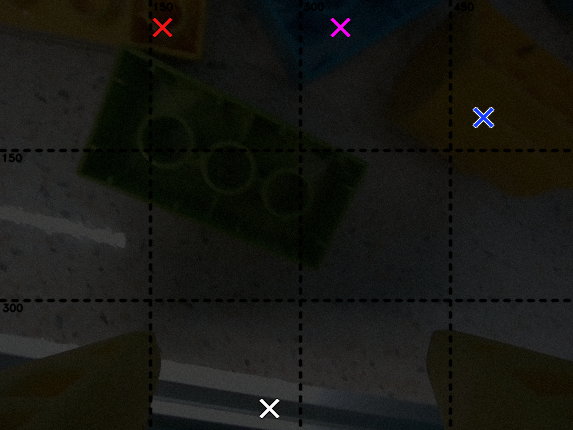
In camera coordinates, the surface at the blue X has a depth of 0.081 metres.
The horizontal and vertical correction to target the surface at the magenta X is 0.012 metres to the right and 0.077 metres up.
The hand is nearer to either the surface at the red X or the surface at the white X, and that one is the surface at the white X.
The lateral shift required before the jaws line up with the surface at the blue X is 0.044 metres to the right.
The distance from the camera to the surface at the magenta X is 0.092 metres.
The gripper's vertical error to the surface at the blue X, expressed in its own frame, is 0.057 metres up.
